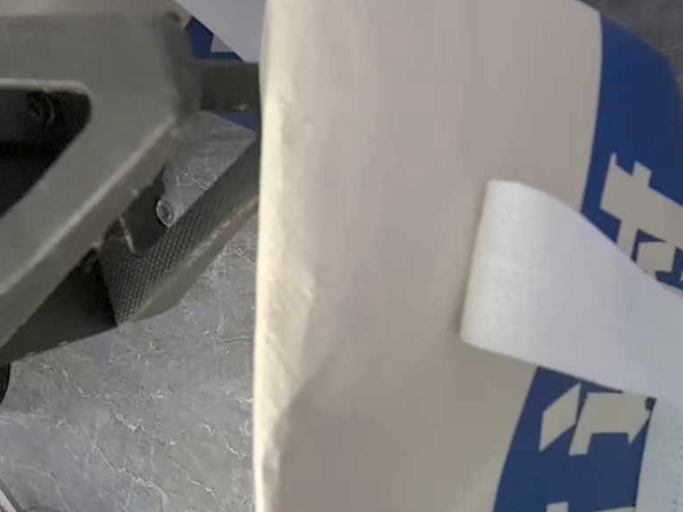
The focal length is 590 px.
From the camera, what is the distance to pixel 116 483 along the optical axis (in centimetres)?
49.5

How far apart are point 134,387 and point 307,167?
47.0cm

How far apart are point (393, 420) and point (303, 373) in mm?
20

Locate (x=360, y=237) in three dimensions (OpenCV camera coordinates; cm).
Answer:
(0.2, -0.2, 8.8)

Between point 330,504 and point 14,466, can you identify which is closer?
point 330,504

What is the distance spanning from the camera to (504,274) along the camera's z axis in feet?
0.348

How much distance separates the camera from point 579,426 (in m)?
0.137

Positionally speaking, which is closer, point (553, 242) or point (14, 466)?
point (553, 242)

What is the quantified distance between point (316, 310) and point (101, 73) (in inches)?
1.87

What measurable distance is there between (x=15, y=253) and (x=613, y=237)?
0.118 meters

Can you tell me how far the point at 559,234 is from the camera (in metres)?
0.113

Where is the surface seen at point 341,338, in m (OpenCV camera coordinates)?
(0.000, 0.011, 0.087)

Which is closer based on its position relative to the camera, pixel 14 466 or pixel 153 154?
pixel 153 154

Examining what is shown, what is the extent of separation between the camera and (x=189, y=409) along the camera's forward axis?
457 mm

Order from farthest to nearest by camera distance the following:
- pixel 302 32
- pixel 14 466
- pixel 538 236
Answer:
pixel 14 466 > pixel 538 236 > pixel 302 32

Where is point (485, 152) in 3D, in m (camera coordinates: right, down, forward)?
(0.023, -0.016, 0.105)

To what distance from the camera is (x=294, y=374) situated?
83 millimetres

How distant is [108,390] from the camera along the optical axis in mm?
520

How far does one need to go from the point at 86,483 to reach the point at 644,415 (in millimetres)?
504

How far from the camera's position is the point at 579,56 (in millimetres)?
124

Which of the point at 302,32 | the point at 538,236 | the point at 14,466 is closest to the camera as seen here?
the point at 302,32

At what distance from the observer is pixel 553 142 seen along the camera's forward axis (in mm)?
119

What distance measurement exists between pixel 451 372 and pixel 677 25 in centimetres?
27.6
